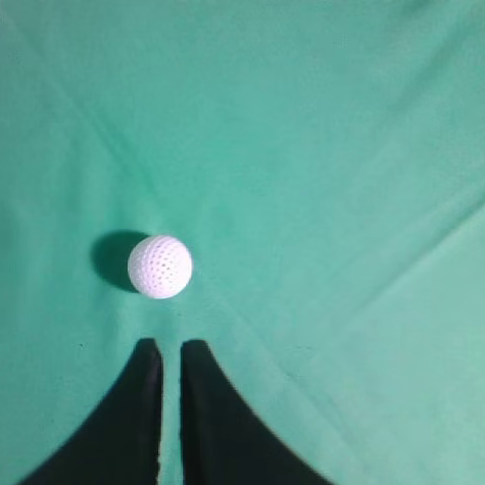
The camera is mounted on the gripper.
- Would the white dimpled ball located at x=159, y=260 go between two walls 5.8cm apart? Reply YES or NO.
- YES
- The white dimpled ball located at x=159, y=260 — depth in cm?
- 30.5cm
